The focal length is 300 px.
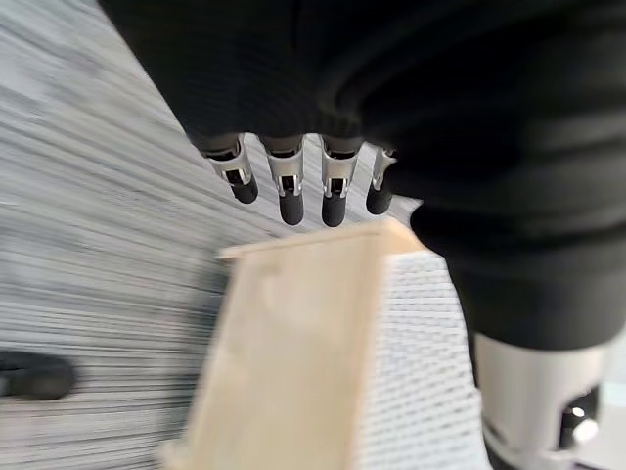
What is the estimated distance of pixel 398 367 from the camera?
0.953ft

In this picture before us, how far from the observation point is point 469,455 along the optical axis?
236mm

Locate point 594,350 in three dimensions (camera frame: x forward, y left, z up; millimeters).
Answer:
(62, -55, -20)

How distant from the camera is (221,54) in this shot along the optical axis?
0.065 m

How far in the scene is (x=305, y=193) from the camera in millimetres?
773

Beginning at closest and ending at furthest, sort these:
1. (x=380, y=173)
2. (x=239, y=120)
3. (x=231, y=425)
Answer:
(x=239, y=120) < (x=380, y=173) < (x=231, y=425)

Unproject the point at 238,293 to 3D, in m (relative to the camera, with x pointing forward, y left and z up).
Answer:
(0.479, 0.128, -0.063)

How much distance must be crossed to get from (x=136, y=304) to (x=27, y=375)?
6.12 inches

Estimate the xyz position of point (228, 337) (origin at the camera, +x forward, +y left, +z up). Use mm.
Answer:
(461, 137, -127)

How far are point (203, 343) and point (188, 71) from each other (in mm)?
600

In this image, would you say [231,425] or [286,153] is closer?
[286,153]

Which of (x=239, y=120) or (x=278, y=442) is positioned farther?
(x=278, y=442)

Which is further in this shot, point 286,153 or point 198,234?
point 198,234

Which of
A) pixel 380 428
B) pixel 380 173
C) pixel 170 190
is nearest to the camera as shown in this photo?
pixel 380 173

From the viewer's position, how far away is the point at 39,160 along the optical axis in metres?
0.422

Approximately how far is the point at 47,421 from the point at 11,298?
18.4 centimetres

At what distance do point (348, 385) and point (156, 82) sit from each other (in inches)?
11.70

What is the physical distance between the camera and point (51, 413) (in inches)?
17.14

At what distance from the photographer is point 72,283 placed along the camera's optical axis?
44.8cm

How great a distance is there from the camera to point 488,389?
0.079 m

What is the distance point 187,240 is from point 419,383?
18.06 inches

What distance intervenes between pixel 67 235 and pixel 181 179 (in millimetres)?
190

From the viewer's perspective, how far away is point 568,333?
59mm
